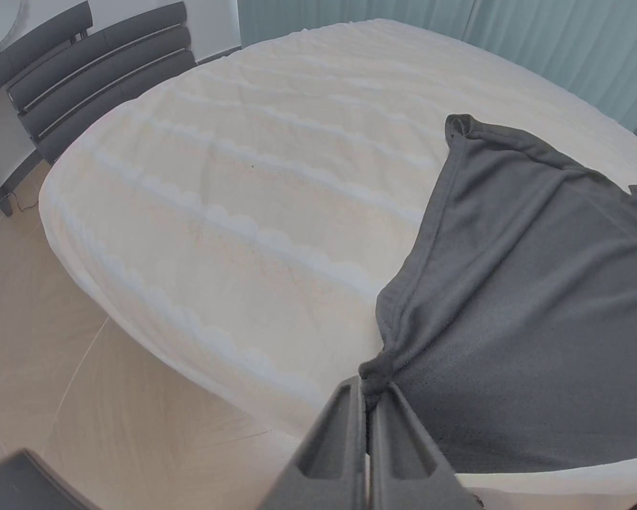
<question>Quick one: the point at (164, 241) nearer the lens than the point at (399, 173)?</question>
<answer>Yes.</answer>
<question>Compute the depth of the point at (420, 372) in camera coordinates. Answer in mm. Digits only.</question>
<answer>112</answer>
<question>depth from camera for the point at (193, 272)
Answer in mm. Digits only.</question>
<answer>165</answer>
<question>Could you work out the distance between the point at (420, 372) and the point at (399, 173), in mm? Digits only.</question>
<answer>175</answer>
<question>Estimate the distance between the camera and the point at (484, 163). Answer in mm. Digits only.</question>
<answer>217</answer>
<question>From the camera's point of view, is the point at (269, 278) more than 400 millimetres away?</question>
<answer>No.</answer>
